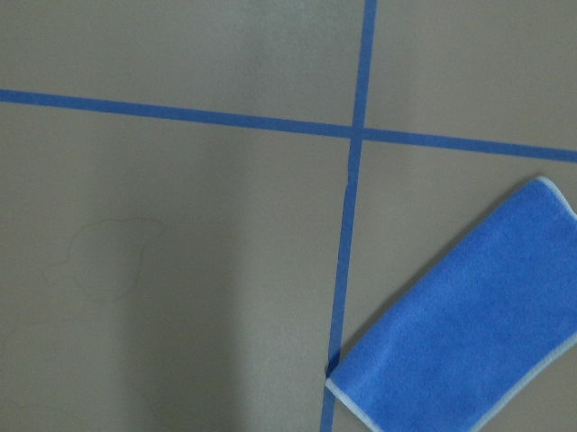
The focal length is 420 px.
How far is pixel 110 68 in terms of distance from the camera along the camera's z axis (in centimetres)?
34.5

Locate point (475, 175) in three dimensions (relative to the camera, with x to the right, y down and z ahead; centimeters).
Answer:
(15.7, -3.4, 35.2)

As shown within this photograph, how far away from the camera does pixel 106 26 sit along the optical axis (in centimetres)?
34.4

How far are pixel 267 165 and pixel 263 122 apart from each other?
3.5 cm

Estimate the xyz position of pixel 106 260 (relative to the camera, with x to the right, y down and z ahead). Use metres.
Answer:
(-0.152, 0.038, 0.347)

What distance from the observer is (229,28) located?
346 mm

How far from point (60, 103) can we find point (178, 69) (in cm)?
10.1

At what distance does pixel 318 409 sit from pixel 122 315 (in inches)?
7.19

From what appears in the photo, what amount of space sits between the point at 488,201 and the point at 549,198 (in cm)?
5.1

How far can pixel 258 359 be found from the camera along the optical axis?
1.149 ft

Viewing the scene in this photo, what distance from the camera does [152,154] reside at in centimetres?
34.6

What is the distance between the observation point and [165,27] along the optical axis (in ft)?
1.133

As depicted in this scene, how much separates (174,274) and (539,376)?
12.70 inches

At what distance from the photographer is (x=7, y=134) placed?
0.344 metres

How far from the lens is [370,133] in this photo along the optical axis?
13.76 inches

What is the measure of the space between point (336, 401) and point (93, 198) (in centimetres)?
26.6

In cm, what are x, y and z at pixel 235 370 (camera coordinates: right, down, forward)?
(-4.5, 13.1, 35.0)

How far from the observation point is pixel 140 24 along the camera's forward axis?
345 mm
